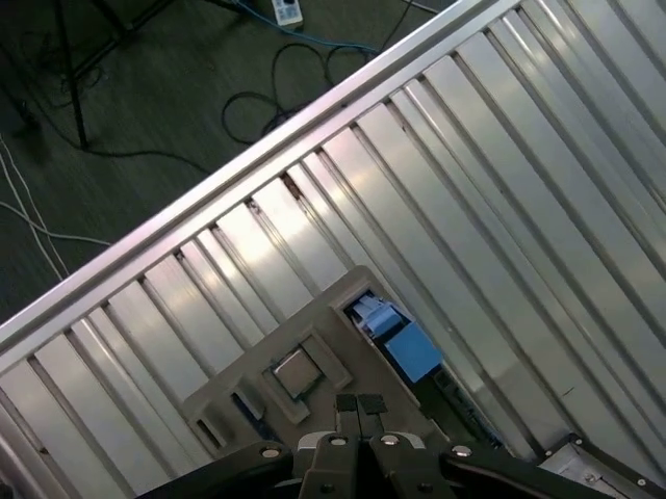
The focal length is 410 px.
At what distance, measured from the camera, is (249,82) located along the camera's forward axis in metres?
1.22

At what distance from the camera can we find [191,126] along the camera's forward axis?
120.7 cm

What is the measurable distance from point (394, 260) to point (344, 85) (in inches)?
6.69

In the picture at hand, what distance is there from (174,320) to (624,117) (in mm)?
469

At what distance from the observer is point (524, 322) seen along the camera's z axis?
383 millimetres

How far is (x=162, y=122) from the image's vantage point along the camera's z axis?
1204mm

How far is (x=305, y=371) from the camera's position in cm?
35.8

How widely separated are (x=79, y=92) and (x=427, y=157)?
1.22 metres

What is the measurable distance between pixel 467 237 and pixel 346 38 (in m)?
1.07

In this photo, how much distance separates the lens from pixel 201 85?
121.3 cm

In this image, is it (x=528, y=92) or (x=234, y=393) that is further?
(x=528, y=92)

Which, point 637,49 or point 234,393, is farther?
point 637,49

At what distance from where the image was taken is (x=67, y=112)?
1.20 metres

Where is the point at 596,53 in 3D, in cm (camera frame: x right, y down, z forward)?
(25.9, -19.6, 39.8)

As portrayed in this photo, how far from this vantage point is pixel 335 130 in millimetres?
384

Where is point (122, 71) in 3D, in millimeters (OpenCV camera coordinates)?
(-614, -540, 1205)

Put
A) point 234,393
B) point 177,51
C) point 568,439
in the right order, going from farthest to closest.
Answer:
point 177,51, point 568,439, point 234,393

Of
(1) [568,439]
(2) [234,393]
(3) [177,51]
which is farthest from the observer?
(3) [177,51]

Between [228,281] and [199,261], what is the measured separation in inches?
1.26

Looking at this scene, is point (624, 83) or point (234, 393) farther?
point (624, 83)

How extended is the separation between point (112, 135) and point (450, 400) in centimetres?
127.5

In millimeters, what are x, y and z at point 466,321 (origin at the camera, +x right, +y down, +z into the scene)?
(126, 62, 381)

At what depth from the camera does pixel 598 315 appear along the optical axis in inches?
15.32
